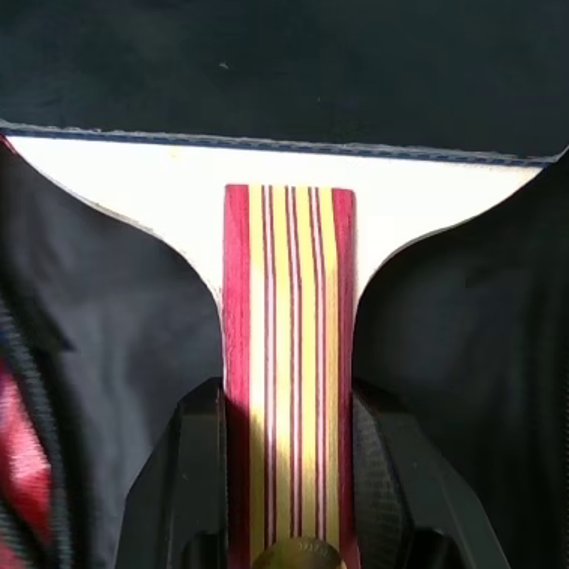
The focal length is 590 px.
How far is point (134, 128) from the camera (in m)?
0.129
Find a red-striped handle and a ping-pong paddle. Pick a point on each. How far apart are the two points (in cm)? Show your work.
Red-striped handle: at (289, 236), depth ≈ 12.3 cm
Ping-pong paddle: at (295, 141), depth ≈ 13.1 cm
Difference in the image plane ≈ 2.3 cm
Depth difference = 13.1 - 12.3 = 0.8 cm
Straight-line distance = sqrt(difference in the image plane^2 + depth difference^2) = sqrt(2.3^2 + 0.8^2) = 2.4 cm
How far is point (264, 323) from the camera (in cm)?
11.9
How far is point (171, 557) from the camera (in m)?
0.080
